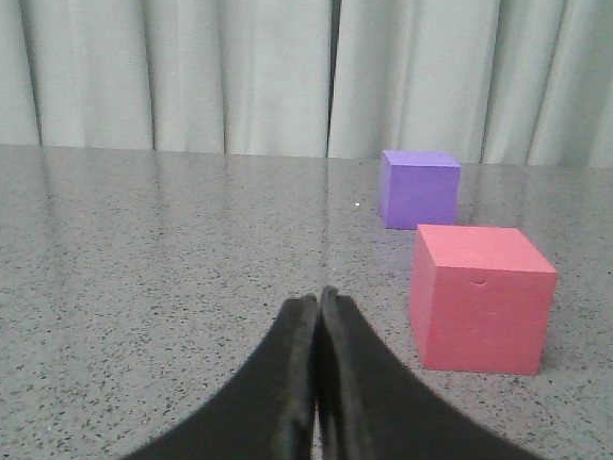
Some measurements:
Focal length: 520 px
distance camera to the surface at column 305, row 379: 8.5 cm
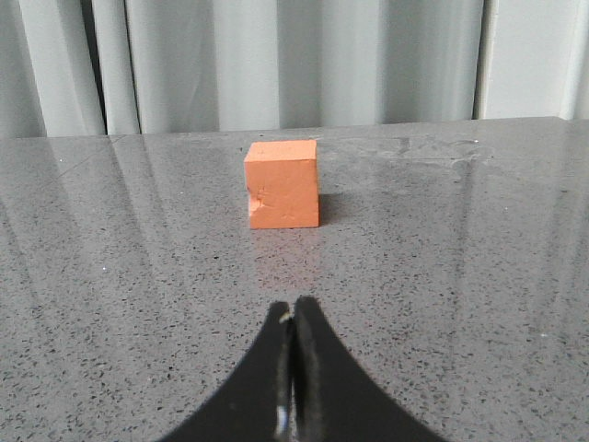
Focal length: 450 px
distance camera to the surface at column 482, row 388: 21.6 cm
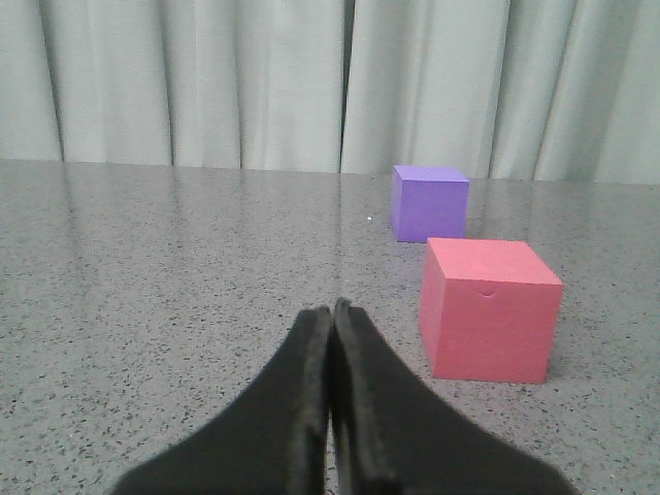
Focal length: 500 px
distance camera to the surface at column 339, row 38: 67.0 cm
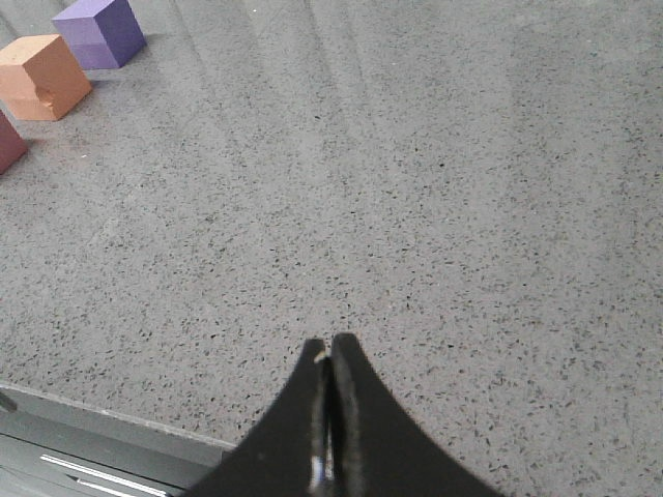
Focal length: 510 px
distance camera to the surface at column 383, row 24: 53.1 cm
